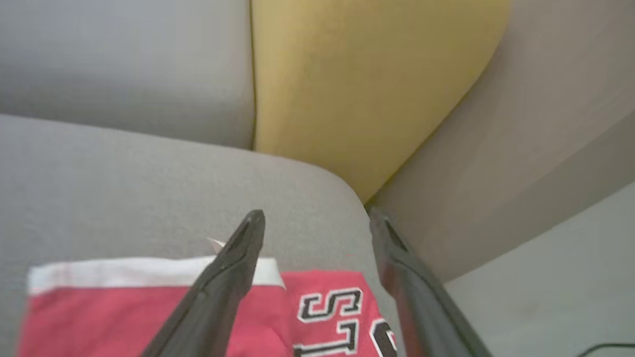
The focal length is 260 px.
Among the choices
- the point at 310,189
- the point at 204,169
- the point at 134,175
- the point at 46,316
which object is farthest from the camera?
the point at 310,189

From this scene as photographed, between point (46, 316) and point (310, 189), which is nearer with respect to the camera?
point (46, 316)

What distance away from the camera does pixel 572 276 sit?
465 millimetres

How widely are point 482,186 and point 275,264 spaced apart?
380 mm

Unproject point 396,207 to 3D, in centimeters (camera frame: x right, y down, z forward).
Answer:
(17.8, 6.6, 59.8)

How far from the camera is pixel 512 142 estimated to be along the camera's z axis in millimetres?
398

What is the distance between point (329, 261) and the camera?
0.973 ft

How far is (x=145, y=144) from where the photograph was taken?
0.306m

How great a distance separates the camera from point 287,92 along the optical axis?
42.4cm

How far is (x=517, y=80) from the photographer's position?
0.399 metres

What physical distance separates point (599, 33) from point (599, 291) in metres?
0.413

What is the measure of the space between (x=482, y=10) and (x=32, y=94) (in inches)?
25.23

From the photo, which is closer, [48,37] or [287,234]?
[287,234]

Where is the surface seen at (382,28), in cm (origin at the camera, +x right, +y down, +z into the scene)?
(8.4, -19.4, 35.3)

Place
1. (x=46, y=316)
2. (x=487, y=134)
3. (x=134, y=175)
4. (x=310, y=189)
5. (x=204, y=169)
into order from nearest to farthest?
1. (x=46, y=316)
2. (x=134, y=175)
3. (x=204, y=169)
4. (x=310, y=189)
5. (x=487, y=134)

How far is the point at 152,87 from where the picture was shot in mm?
424

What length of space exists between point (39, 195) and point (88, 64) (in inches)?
11.04

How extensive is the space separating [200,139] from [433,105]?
0.416 metres

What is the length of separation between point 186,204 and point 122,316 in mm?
137

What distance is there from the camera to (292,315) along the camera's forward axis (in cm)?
20.5

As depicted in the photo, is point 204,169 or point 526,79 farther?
point 526,79

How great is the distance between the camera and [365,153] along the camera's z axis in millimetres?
523

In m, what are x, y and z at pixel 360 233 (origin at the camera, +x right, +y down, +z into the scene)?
(0.059, 0.076, 0.357)
